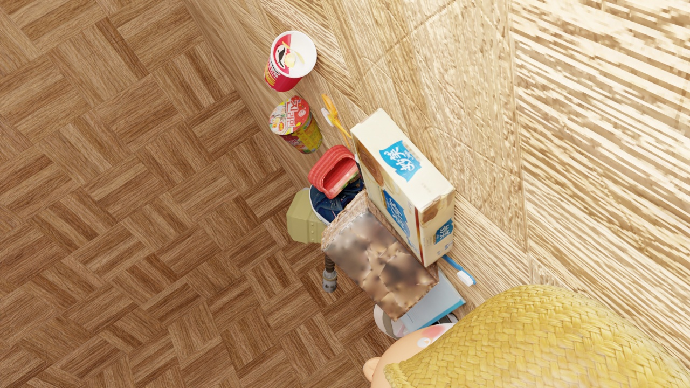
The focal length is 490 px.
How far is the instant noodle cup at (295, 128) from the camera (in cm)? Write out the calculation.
Opposite edges: (273, 109), (321, 143)
Actual size across the line of sight ≈ 13.5 cm
Apparent size = √((321 - 273)² + (143 - 109)²) = 59 px
Depth = focal length × actual size / apparent size = 490 × 13.5 / 59 = 112.1 cm
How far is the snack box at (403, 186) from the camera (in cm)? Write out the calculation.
Opposite edges: (354, 125), (452, 246)
Actual size across the line of sight ≈ 21.7 cm
Apparent size = √((452 - 354)² + (246 - 125)²) = 156 px
Depth = focal length × actual size / apparent size = 490 × 21.7 / 156 = 68.2 cm
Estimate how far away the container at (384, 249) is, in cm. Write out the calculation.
Opposite edges: (338, 214), (421, 299)
Actual size across the line of sight ≈ 20.1 cm
Apparent size = √((421 - 338)² + (299 - 214)²) = 119 px
Depth = focal length × actual size / apparent size = 490 × 20.1 / 119 = 82.8 cm
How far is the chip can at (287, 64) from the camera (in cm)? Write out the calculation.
Opposite edges: (290, 30), (290, 89)
Actual size across the line of sight ≈ 10.2 cm
Apparent size = 89 - 30 = 59 px
Depth = focal length × actual size / apparent size = 490 × 10.2 / 59 = 84.7 cm
